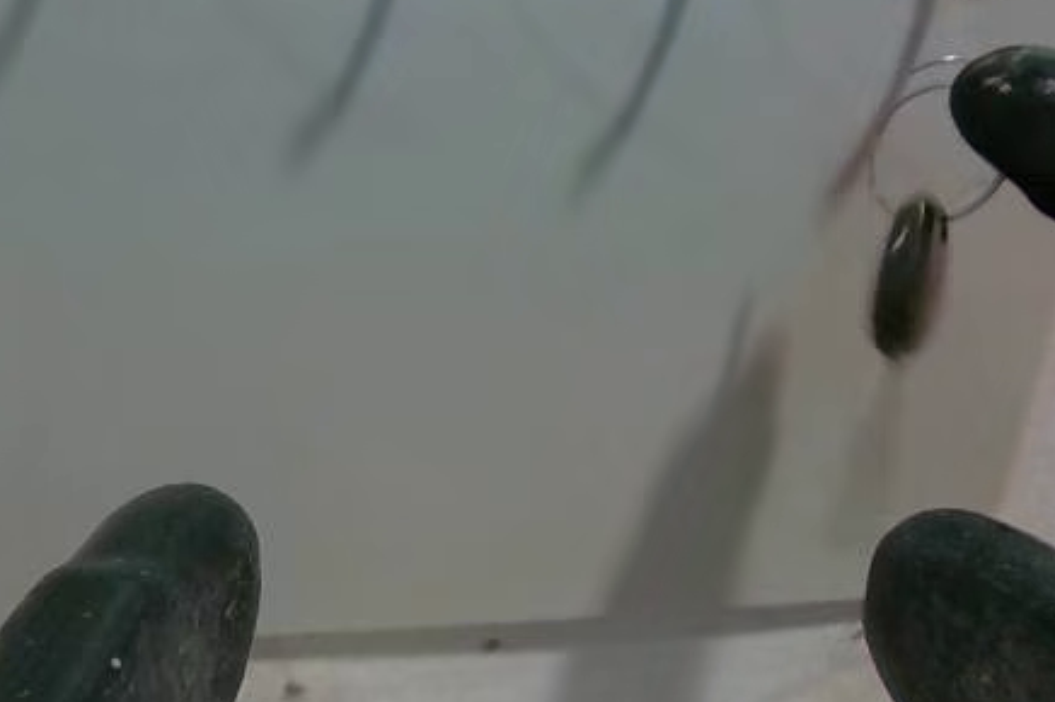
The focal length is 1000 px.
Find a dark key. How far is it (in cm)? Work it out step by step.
Location: (906, 274)
Endpoints: (889, 356), (929, 196)
Size in the image = sqrt((929 - 889)^2 + (356 - 196)^2) = 165 px
Physical size: about 4.1 cm
Distance = focal length * physical size / size in the image = 1000 * 4.1 / 165 = 24.8 cm
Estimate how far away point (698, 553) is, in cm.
27.0
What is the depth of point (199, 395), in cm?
21.5
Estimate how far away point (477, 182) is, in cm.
21.5
